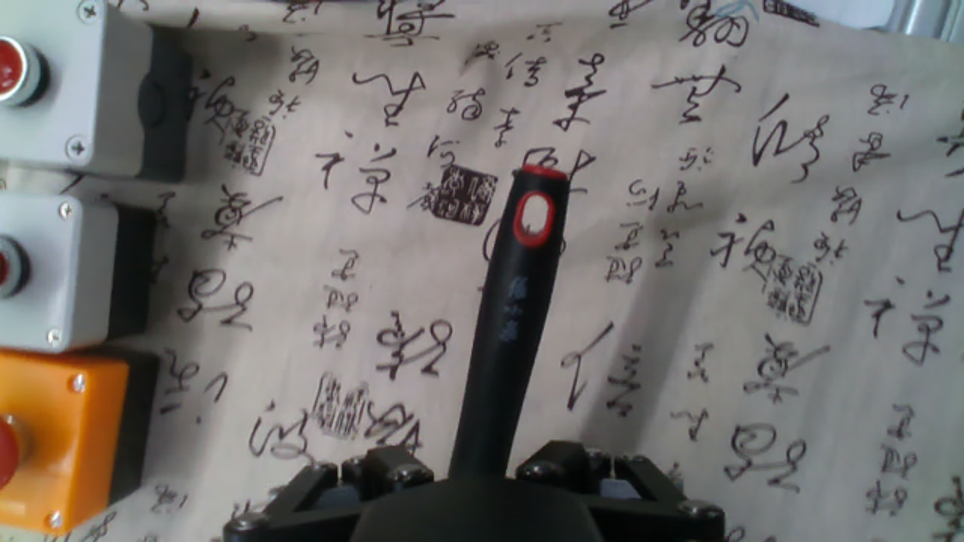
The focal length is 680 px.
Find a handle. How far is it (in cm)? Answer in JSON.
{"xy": [520, 279], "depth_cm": 24.7}
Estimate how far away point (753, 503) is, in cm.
36.2
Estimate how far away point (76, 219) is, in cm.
31.9
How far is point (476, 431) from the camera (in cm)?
26.3
